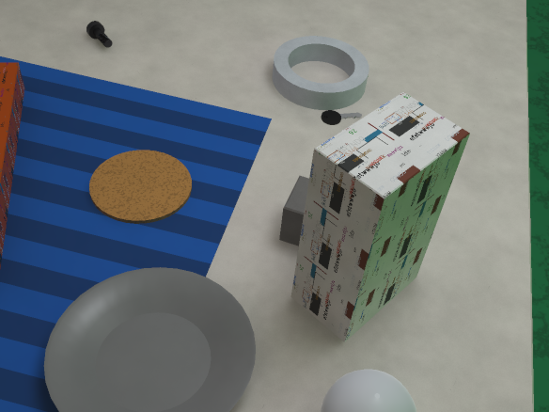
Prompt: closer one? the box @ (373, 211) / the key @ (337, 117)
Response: box

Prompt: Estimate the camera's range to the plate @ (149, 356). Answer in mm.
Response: 513

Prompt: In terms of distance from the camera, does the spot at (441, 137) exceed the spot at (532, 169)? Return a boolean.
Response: false

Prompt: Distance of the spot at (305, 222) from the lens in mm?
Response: 493

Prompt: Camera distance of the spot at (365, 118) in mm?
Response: 468

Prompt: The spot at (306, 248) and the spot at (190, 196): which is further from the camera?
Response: spot at (190, 196)

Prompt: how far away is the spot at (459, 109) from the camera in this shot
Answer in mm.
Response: 760

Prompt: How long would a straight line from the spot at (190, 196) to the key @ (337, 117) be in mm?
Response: 194

